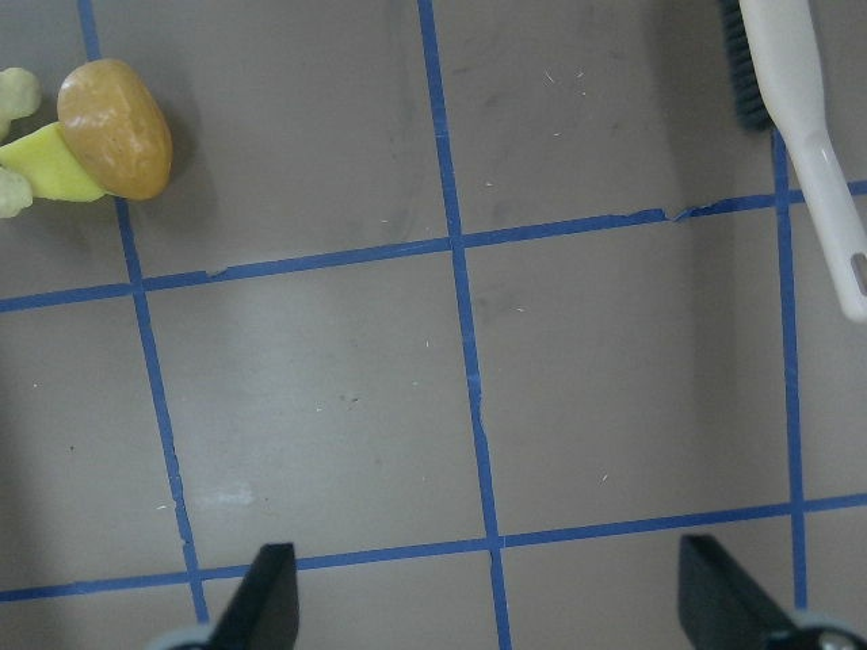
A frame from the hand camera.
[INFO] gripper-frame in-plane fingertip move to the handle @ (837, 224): 23.0 cm to the right, then 9.7 cm up.
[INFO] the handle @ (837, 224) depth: 38.0 cm.
